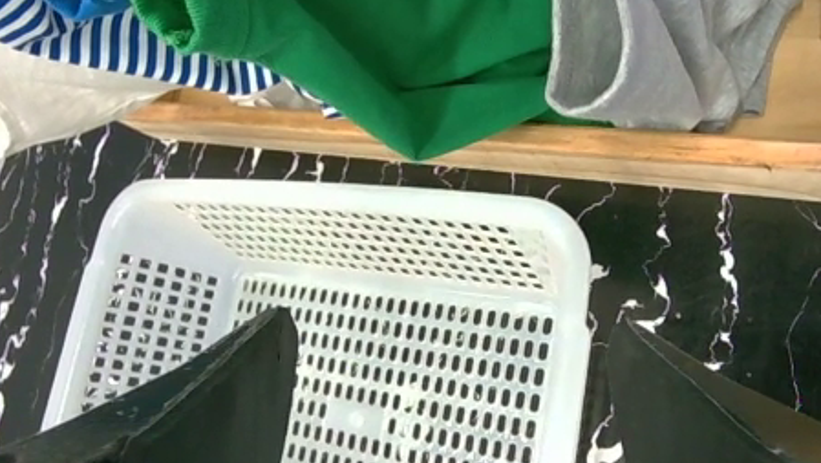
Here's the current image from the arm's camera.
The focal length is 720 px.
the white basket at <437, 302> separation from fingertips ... 33 cm
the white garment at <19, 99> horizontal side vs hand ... left
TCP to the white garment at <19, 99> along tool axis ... 27 cm
